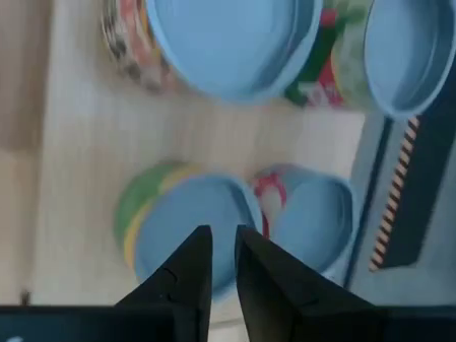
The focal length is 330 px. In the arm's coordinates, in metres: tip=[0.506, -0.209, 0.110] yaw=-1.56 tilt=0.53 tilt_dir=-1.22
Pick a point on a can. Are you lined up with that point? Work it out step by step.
Can: at (307, 201)
Where the gripper would land: (178, 213)
Gap right in the picture ≈ 0.081 m
Gap up in the picture ≈ -0.005 m, after correcting for the viewing angle (in raw pixels, the point is above the landing spot)
Picture right, in the arm's axes = (cos(yaw), sin(yaw)) = (cos(-1.56), sin(-1.56)) = (0.011, -1.000)
Picture up, in the arm's axes = (-sin(yaw), cos(yaw)) = (1.000, 0.011)
Move = gap right · picture right + gap up · picture up = 0.081 · (0.011, -1.000) + (-0.005) · (1.000, 0.011) = (-0.004, -0.081) m
Goal = tip + move = (0.506, -0.209) + (-0.004, -0.081) = (0.502, -0.290) m
Distance to move = √((-0.004)² + (-0.081)²) = 0.081 m
Lined up (within 0.02 m)? 0.081 ≥ 0.02, so no
